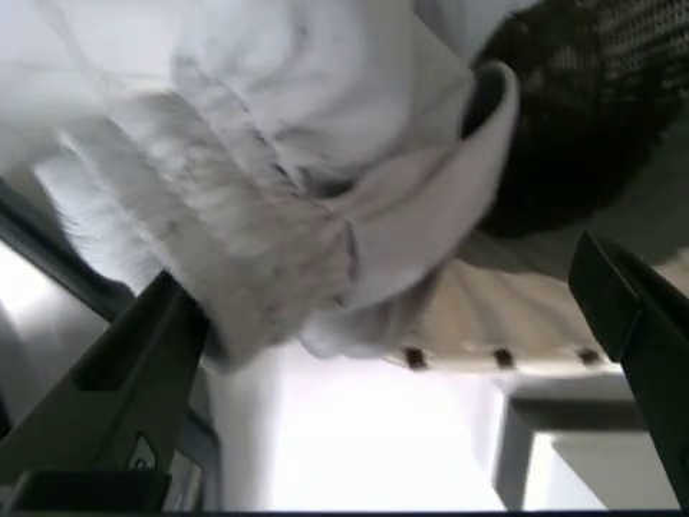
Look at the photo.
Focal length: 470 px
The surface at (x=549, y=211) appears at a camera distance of 483 millimeters.
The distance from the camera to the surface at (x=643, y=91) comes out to 487 millimeters.
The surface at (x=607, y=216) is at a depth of 415 millimeters.
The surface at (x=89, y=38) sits 527 millimeters from the camera.
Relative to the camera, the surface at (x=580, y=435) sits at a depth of 581 millimeters.
